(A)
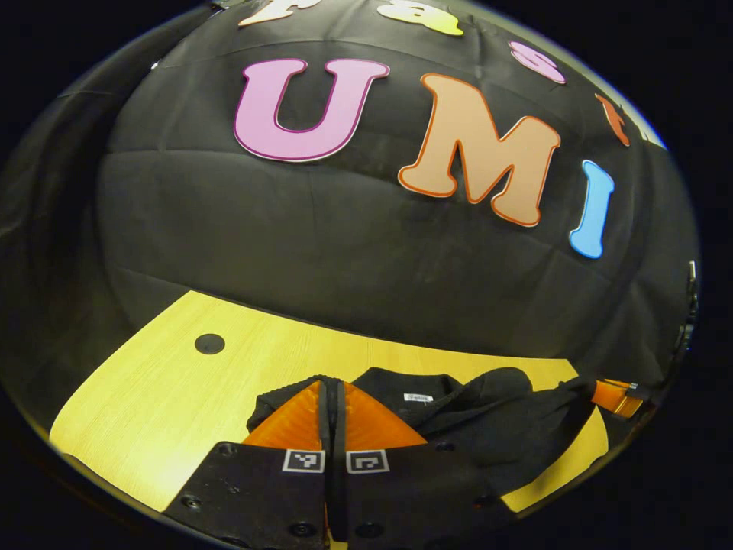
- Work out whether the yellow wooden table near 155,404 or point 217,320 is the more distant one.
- point 217,320
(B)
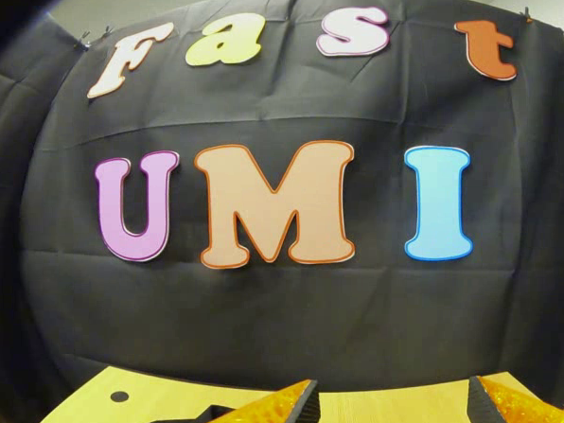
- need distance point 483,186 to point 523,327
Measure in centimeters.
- about 43.1 cm
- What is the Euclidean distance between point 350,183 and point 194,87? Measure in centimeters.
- about 50.7 cm
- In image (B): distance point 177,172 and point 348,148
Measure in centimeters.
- about 40.3 cm
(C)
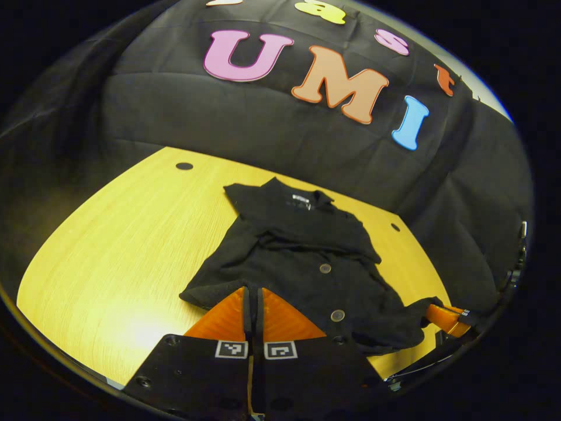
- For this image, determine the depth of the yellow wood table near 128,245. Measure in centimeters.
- about 20.5 cm
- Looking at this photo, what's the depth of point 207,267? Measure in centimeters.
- about 22.7 cm
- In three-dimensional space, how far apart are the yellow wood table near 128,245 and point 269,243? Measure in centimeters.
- about 23.0 cm
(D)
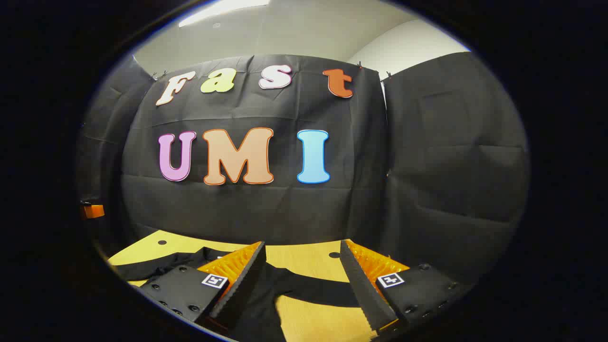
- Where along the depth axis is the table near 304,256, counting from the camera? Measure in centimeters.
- about 61.4 cm
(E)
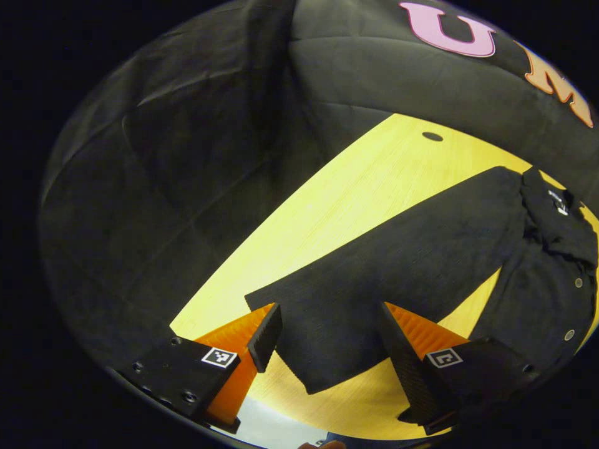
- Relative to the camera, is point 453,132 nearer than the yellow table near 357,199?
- nope
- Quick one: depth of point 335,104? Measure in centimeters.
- about 58.3 cm
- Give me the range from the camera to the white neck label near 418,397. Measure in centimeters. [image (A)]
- about 34.6 cm
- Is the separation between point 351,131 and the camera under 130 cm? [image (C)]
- yep
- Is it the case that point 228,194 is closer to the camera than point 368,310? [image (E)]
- nope
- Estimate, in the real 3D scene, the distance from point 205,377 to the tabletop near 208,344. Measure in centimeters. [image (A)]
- about 7.6 cm
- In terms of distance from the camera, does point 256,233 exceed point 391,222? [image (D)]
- nope
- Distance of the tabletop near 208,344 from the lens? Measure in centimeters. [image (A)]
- about 30.7 cm
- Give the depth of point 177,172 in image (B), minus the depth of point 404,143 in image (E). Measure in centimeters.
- 40.6 cm
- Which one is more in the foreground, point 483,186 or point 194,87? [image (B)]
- point 483,186
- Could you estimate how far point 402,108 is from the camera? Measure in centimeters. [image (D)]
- about 75.3 cm
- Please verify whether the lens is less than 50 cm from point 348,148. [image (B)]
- nope
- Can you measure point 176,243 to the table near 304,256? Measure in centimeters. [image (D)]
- about 61.5 cm
